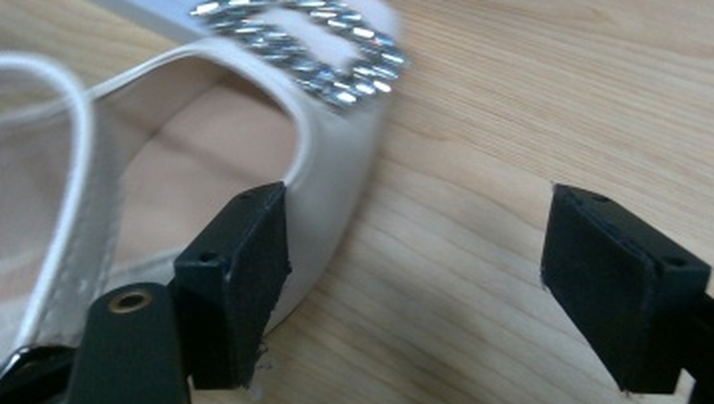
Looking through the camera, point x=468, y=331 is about 5.0 inches away.
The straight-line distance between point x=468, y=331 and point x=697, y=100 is 5.2 inches.
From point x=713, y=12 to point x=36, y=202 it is 10.9 inches.
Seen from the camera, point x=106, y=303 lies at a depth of 2.6 inches.
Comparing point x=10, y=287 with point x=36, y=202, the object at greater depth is point x=36, y=202.
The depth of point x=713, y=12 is 7.3 inches.
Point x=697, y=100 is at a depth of 6.4 inches.
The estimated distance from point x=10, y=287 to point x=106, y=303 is 2.4 inches.
